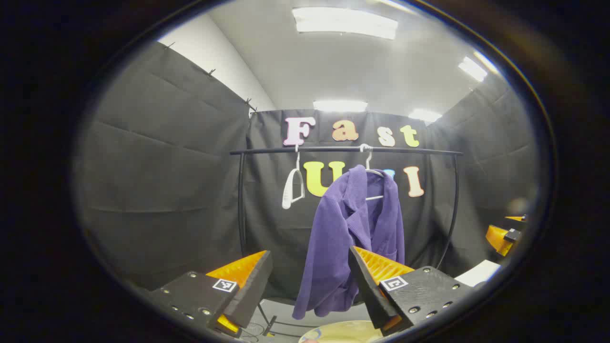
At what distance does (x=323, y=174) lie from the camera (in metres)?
1.22

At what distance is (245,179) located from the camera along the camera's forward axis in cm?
113.1

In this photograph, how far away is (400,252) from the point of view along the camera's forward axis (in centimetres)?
47.4

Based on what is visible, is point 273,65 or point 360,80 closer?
point 273,65

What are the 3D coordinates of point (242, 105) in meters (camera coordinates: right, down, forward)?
(-0.621, -0.775, 1.288)

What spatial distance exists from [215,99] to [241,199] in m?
1.00

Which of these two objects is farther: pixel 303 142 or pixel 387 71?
pixel 387 71

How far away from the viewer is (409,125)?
50.44 inches

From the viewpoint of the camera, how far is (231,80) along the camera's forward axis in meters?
1.25

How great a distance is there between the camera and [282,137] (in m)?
1.31

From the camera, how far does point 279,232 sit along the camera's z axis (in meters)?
1.01

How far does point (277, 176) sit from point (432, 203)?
1.43 meters

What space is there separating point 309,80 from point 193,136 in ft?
7.14

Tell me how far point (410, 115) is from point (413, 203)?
9.787 feet

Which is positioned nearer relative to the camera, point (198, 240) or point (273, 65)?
point (198, 240)

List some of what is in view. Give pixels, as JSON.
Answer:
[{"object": "white hanger", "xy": [369, 170]}]

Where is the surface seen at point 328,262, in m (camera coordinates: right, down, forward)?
(0.055, 0.238, 0.301)

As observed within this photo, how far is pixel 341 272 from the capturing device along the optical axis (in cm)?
28.7
